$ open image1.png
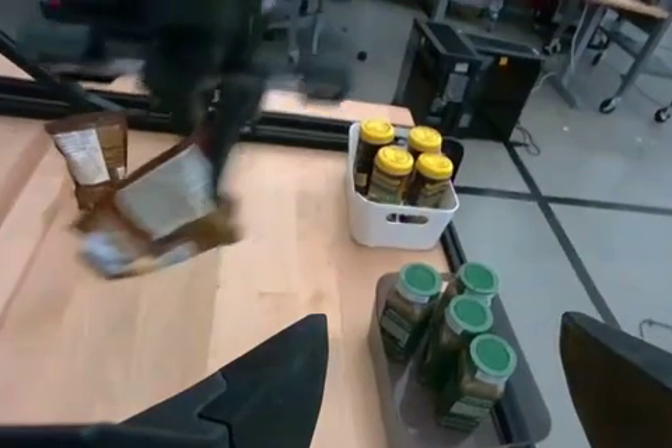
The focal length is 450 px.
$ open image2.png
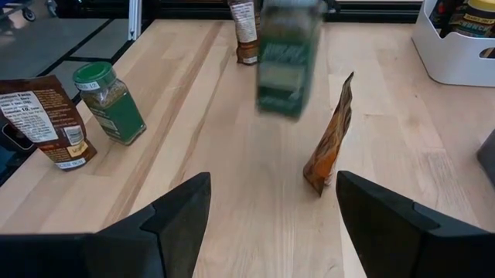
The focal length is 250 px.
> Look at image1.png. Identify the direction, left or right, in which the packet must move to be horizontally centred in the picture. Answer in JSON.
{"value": "right"}
